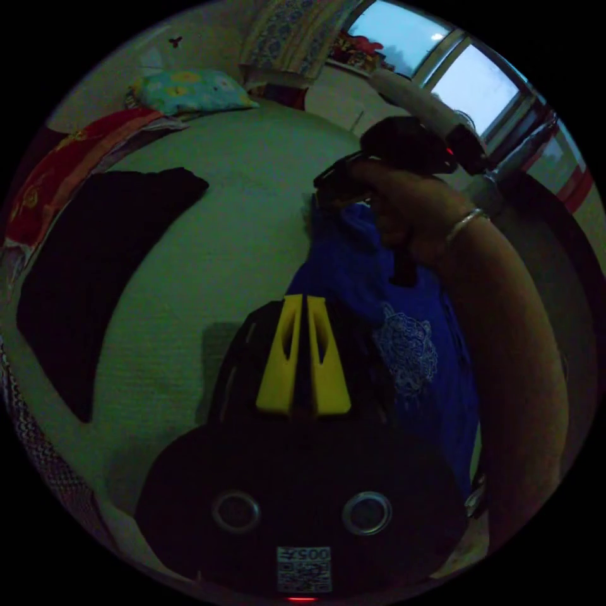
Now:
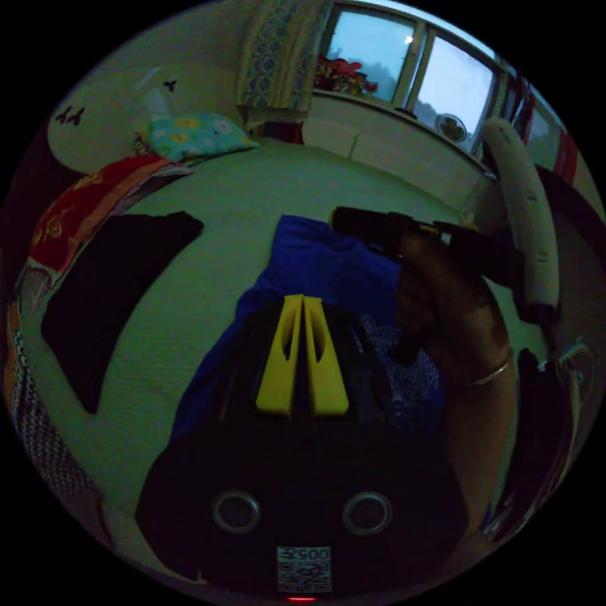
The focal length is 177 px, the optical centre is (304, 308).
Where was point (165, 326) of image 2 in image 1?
[171, 311]
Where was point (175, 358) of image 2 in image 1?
[189, 353]
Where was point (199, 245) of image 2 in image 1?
[204, 209]
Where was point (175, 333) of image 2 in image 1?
[186, 321]
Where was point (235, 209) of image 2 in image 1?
[242, 170]
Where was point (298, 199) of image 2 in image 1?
[309, 169]
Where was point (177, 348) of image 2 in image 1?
[190, 340]
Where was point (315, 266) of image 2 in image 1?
[337, 246]
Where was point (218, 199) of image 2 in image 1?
[221, 158]
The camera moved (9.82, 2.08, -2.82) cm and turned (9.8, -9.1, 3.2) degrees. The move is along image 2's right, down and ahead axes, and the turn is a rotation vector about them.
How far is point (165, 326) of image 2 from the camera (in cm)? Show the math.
Match in image 1: (171, 311)
Lens distortion: too large to triangulate
Depth ≈ 26.3 cm
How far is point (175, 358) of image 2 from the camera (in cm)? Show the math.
Match in image 1: (189, 353)
Lens distortion: too large to triangulate
Depth ≈ 24.1 cm
